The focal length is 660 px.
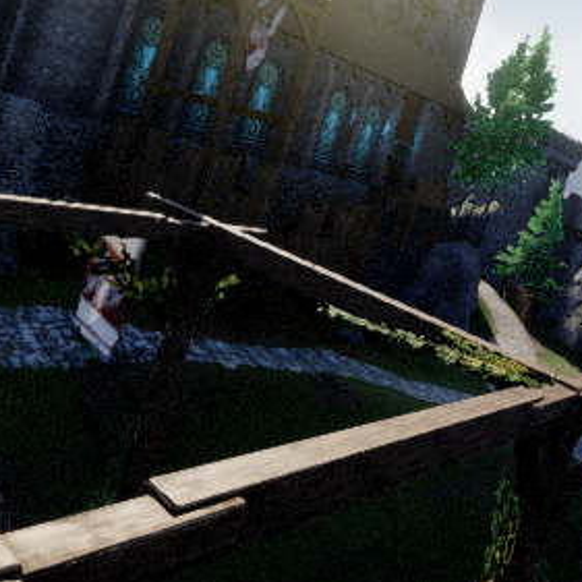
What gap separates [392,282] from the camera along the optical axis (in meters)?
39.0

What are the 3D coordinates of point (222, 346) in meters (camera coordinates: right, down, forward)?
(-1.87, 1.45, 21.49)

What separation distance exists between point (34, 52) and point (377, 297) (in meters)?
20.4

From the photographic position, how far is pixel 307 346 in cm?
2512

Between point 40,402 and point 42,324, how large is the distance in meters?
2.91

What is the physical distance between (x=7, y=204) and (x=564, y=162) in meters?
69.7

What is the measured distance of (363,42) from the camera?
33.4m

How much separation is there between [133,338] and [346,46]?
19.6 m

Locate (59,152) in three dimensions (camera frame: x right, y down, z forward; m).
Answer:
(-7.78, -4.99, 24.12)

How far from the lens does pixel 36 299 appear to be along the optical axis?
2002 centimetres

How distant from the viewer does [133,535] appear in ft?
10.1

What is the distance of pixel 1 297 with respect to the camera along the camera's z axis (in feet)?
65.0

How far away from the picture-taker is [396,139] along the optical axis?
1473 inches

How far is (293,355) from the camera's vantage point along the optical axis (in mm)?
23837

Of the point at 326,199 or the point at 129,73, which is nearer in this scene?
the point at 129,73

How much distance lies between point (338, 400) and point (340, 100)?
1721 centimetres

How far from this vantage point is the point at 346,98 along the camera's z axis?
33666mm

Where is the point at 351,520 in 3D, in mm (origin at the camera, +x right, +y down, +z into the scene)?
(1749, 5697, 18761)

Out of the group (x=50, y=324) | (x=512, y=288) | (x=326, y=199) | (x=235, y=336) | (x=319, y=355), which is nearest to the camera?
(x=50, y=324)

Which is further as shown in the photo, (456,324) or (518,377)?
(456,324)

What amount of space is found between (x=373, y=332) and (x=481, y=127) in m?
14.1

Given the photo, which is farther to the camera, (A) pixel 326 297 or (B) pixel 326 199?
(B) pixel 326 199

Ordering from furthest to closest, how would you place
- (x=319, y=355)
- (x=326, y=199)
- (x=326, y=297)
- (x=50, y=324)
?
(x=326, y=199) > (x=319, y=355) > (x=50, y=324) > (x=326, y=297)
